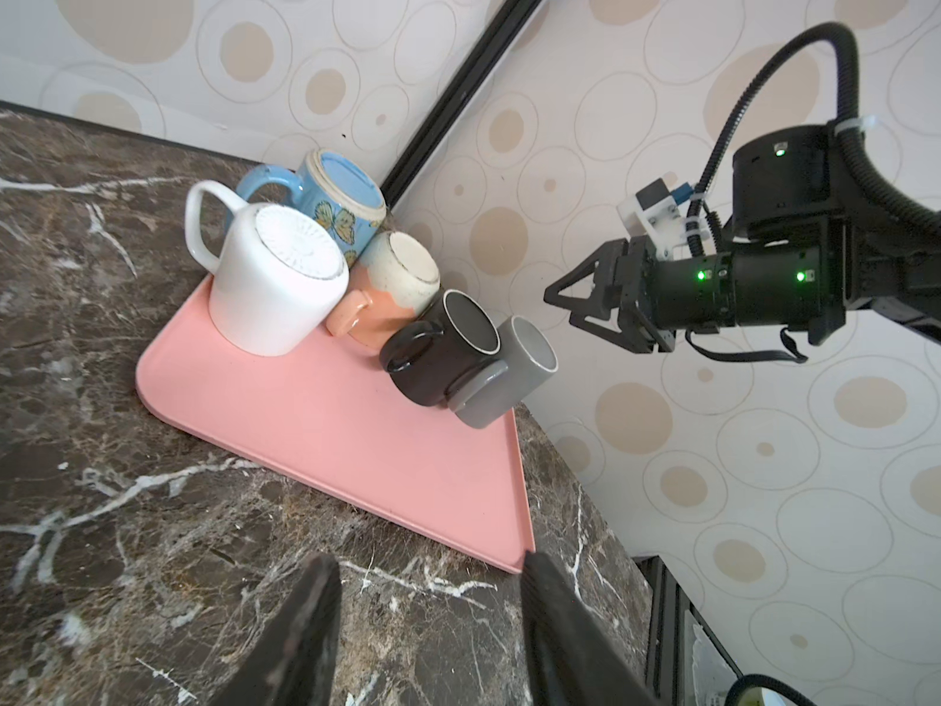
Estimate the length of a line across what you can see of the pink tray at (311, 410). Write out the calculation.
Actual span ≈ 38.2 cm
Edges: (157, 336), (526, 497)
Span in the image = √((526 - 157)² + (497 - 336)²) = 403 px
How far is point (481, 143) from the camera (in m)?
0.651
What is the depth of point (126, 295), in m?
0.289
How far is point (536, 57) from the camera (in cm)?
58.3
